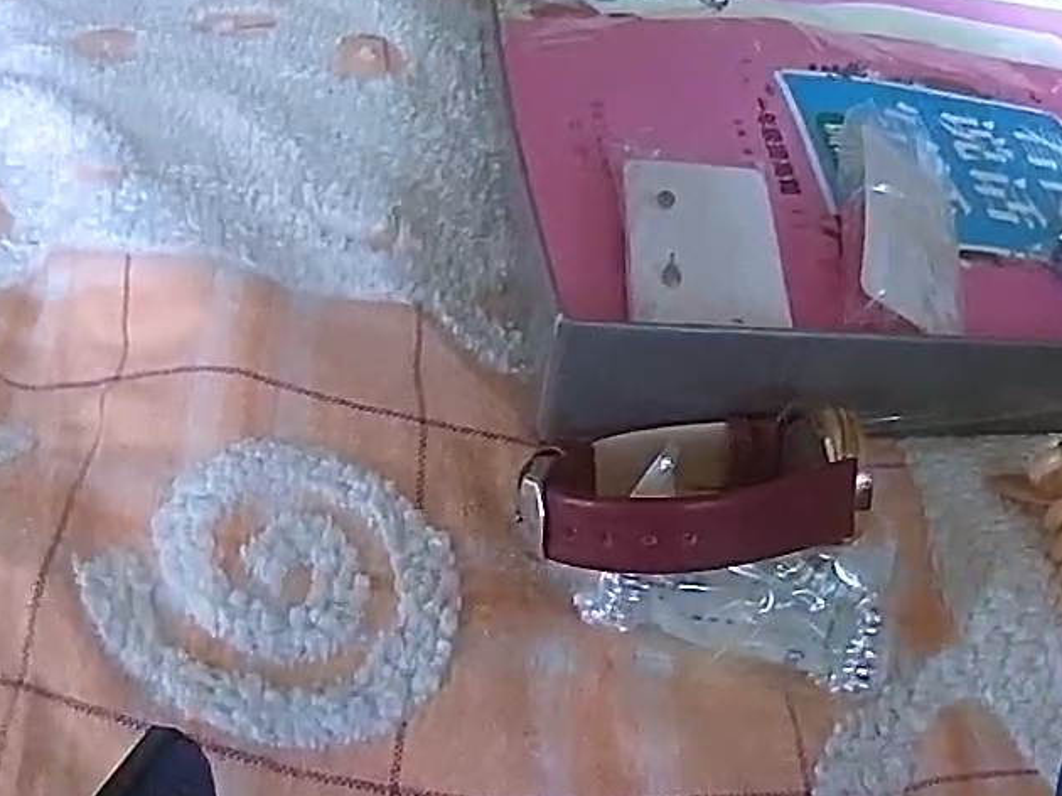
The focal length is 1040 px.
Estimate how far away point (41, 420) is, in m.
0.206
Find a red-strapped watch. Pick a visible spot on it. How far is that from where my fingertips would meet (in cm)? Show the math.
Where the fingertips would meet: at (627, 729), depth ≈ 13.1 cm
Red-strapped watch: at (766, 505), depth ≈ 19.0 cm
Ahead = object depth - fingertip depth = 19.0 - 13.1 = 5.9 cm
Right of the fingertips ≈ 2.5 cm
Down from the fingertips ≈ -2.6 cm
Total distance = sqrt(ahead^2 + right^2 + down^2) = sqrt(5.9^2 + 2.5^2 + (-2.6)^2) = 6.9 cm
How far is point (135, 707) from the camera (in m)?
0.170
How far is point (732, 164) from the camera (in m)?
0.300
